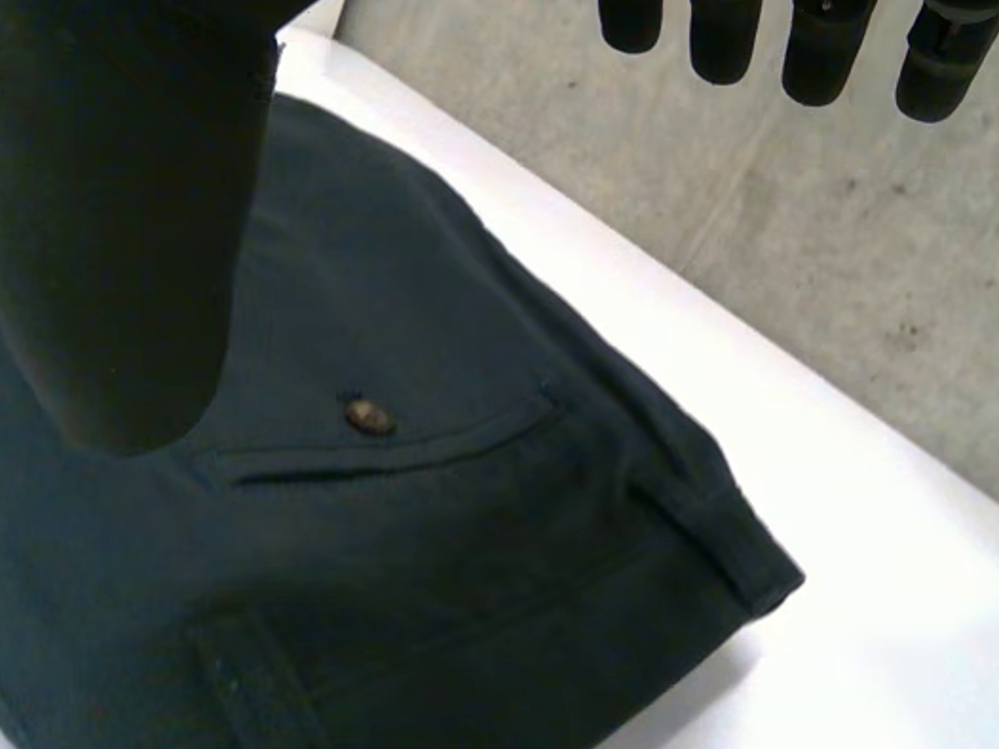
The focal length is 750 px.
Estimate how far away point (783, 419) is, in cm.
51.8
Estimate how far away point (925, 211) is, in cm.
61.1
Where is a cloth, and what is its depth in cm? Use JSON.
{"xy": [439, 542], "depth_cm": 19.7}
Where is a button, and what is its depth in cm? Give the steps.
Pixel: (367, 419)
Edge pixels: (346, 407), (394, 431)
Apparent size = √((394 - 346)² + (431 - 407)²) = 54 px
Actual size ≈ 1.6 cm
Depth = focal length × actual size / apparent size = 750 × 1.6 / 54 = 22.2 cm
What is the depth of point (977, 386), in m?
0.604
